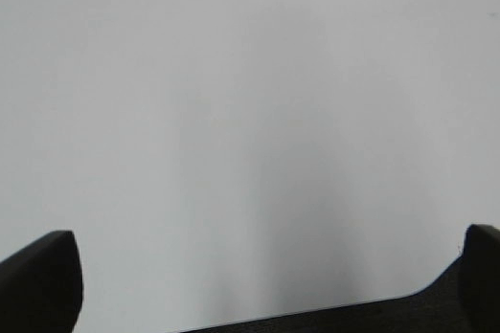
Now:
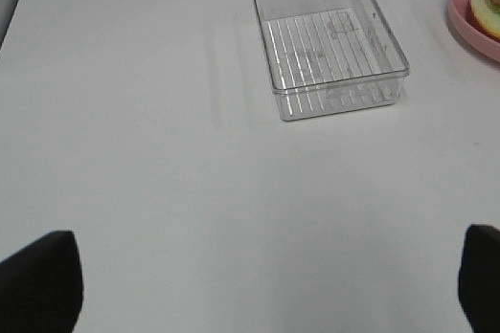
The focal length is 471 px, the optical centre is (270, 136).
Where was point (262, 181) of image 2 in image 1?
[244, 59]
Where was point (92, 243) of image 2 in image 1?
[50, 130]
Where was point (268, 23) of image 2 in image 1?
out of view
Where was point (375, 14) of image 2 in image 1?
out of view
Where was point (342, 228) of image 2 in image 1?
[334, 116]
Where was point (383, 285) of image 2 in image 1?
[376, 180]
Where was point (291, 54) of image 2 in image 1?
out of view
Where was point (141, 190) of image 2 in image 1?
[101, 68]
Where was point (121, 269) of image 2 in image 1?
[86, 160]
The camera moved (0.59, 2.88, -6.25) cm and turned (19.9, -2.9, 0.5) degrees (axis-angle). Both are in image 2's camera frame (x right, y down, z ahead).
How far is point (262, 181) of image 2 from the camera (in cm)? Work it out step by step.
Same point in image 1: (244, 59)
Lens distortion: small
Without the rotation = (244, 59) rotated by (-19.9, 2.9, -0.5) degrees = (268, 224)
Disparity in y = 224 − 181 = 43 px
Pixels from centre = 224 − 136 = 88 px
Depth = (focal length × move down − pixels from centre × move ahead) ÷ disparity = (471 × 2.88 − 88 × (-6.25)) ÷ 43 = (1356.48 − (-550)) ÷ 43 = 1906.48 ÷ 43 = 44.3 cm
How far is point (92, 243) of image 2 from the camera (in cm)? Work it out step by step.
Same point in image 1: (50, 130)
Lens distortion: small
Without the rotation = (50, 130) rotated by (-19.9, 2.9, -0.5) degrees = (67, 300)
Disparity in y = 300 − 243 = 57 px
Pixels from centre = 300 − 136 = 164 px
Depth = (focal length × move down − pixels from centre × move ahead) ÷ disparity = (471 × 2.88 − 164 × (-6.25)) ÷ 57 = (1356.48 − (-1025)) ÷ 57 = 2381.48 ÷ 57 = 41.8 cm
